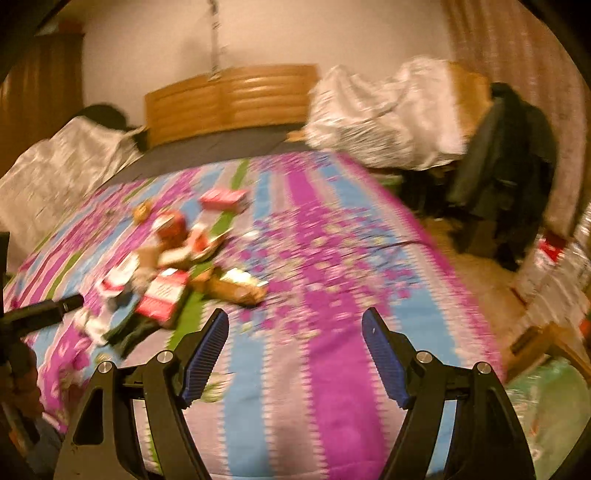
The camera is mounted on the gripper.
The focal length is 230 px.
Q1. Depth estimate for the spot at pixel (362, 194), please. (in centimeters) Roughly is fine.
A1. 56 cm

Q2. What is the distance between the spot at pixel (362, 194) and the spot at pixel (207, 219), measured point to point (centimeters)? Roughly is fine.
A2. 40 cm

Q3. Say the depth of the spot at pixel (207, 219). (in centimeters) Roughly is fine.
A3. 53 cm

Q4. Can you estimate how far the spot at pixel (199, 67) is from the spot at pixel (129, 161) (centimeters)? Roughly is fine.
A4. 97 cm

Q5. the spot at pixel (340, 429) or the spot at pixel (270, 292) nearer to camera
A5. the spot at pixel (340, 429)

